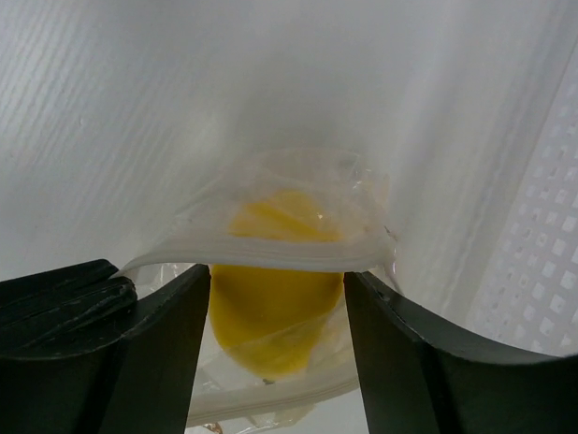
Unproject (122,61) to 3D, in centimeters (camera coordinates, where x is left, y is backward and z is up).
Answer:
(8.0, -17.3, 7.4)

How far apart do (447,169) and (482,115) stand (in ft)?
0.11

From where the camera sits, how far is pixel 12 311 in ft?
0.24

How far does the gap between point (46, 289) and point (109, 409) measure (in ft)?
0.12

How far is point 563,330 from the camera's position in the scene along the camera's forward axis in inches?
5.38

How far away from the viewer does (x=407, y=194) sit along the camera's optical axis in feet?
0.68

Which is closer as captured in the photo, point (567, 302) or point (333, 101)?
point (567, 302)

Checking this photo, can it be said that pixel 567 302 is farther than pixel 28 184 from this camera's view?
No

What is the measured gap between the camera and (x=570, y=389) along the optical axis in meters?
0.04

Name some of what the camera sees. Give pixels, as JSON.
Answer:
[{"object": "bag", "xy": [295, 181]}]

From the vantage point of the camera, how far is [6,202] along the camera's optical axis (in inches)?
7.12

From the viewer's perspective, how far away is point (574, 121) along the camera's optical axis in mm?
172

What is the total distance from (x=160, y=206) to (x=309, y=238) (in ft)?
0.30

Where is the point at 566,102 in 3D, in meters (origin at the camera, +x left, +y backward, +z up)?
(-0.139, -0.184, 0.058)

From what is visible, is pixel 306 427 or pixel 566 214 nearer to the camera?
pixel 566 214

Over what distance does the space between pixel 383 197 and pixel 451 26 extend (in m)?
0.09

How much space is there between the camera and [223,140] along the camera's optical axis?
0.19 meters

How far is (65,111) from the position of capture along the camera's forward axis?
175 mm
